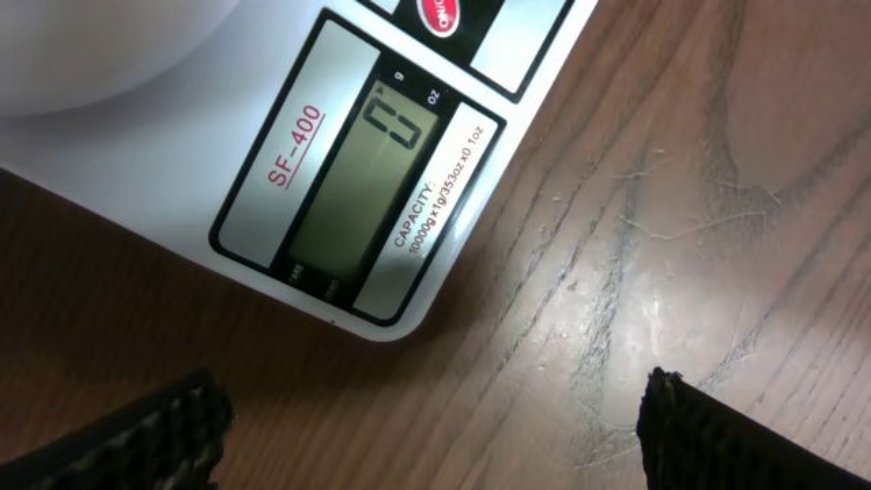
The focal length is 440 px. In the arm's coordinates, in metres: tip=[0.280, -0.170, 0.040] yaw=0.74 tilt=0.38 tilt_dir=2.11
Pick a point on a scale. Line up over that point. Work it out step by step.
Scale: pixel (301, 161)
Going straight down, the gripper lands at: (423, 334)
Error right in the image ≈ -0.034 m
Error up in the image ≈ 0.054 m
Image right, in the arm's axes = (cos(yaw), sin(yaw)) = (cos(0.74), sin(0.74)) = (0.738, 0.674)
Image up, in the arm's axes = (-sin(yaw), cos(yaw)) = (-0.674, 0.738)
Move = error right × image right + error up × image up = -0.034 × (0.738, 0.674) + 0.054 × (-0.674, 0.738) = (-0.061, 0.017) m
Target = tip + move = (0.280, -0.170) + (-0.061, 0.017) = (0.219, -0.153) m
Length of the move = √((-0.061)² + 0.017²) = 0.063 m
Lined up before the move (within 0.02 m)? 0.063 ≥ 0.02, so no
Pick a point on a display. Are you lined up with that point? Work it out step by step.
Display: pixel (391, 127)
Going straight down, the gripper lands at: (423, 334)
Error right in the image ≈ -0.010 m
Error up in the image ≈ 0.063 m
Image right, in the arm's axes = (cos(yaw), sin(yaw)) = (cos(0.74), sin(0.74)) = (0.738, 0.674)
Image up, in the arm's axes = (-sin(yaw), cos(yaw)) = (-0.674, 0.738)
Move = error right × image right + error up × image up = -0.010 × (0.738, 0.674) + 0.063 × (-0.674, 0.738) = (-0.050, 0.040) m
Target = tip + move = (0.280, -0.170) + (-0.050, 0.040) = (0.230, -0.130) m
Length of the move = √((-0.050)² + 0.040²) = 0.064 m
Lined up (within 0.02 m)? 0.064 ≥ 0.02, so no
